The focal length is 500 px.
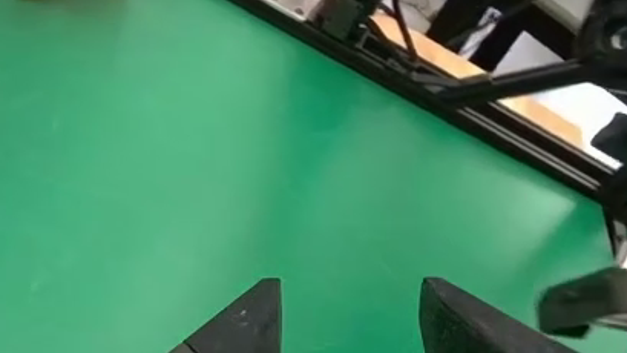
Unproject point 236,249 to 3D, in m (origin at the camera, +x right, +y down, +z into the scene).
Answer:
(-0.051, 0.048, 0.324)

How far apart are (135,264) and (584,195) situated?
1.623 feet

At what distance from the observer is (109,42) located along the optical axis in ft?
1.359

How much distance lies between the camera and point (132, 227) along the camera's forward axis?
0.303m

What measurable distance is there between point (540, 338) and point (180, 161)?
31.2 cm

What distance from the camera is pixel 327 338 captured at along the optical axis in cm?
30.4

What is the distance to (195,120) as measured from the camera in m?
0.391

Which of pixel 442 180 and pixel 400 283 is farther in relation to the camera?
pixel 442 180

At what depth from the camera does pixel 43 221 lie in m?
0.282

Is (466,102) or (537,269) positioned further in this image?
(466,102)

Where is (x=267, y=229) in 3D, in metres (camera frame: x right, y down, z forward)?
(-0.032, 0.037, 0.346)

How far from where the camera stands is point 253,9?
534 mm

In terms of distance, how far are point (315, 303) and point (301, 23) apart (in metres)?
0.320

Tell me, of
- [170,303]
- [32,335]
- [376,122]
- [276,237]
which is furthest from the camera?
[376,122]

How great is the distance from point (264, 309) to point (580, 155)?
595 millimetres

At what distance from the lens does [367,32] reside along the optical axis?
54.9 cm

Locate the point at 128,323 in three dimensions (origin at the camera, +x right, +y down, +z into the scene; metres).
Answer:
(-0.101, 0.080, 0.262)

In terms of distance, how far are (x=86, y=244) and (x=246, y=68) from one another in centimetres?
24.0

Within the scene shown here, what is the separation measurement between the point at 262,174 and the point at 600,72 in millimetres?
229

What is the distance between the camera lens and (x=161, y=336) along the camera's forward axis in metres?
0.264

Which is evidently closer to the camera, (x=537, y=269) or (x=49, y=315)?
(x=49, y=315)

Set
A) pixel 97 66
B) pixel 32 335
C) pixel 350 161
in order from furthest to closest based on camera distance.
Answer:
pixel 350 161 → pixel 97 66 → pixel 32 335

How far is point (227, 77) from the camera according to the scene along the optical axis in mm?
444
